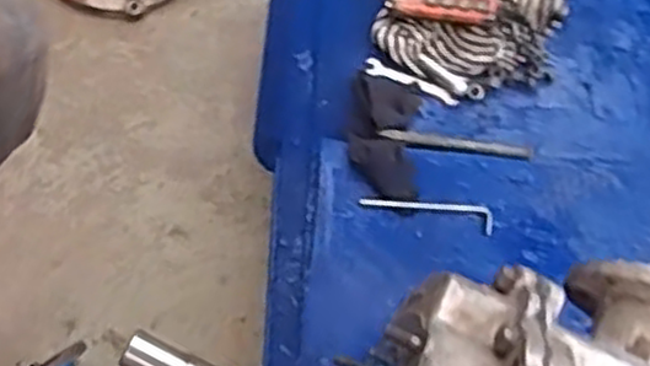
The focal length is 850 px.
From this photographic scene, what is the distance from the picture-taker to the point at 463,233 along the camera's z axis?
1.209 meters

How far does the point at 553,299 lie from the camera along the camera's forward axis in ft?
2.943

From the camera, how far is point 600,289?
3.327ft

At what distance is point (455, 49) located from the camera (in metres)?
1.265

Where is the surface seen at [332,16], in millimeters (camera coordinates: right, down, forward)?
(9, -250, 1270)

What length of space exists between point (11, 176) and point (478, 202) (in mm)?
735

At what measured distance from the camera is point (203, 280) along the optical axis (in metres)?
1.361

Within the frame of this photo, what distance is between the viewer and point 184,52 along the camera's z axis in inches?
57.55

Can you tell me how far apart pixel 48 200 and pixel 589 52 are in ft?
2.884

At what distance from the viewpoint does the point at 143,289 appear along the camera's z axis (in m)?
1.345

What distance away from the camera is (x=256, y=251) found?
1.373 m

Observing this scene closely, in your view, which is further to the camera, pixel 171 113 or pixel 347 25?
pixel 171 113

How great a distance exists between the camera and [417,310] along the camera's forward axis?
89.9cm

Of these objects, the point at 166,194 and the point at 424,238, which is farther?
the point at 166,194

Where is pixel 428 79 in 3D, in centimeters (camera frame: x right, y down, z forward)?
(14.8, -15.3, 126.3)

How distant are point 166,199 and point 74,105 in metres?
0.231

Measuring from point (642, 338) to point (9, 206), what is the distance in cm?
94.0

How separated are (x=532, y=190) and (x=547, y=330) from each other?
1.355ft

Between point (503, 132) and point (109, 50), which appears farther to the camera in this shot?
point (109, 50)

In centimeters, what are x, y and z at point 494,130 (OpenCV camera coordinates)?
(24.4, -7.8, 127.5)

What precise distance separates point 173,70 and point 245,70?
0.124 metres
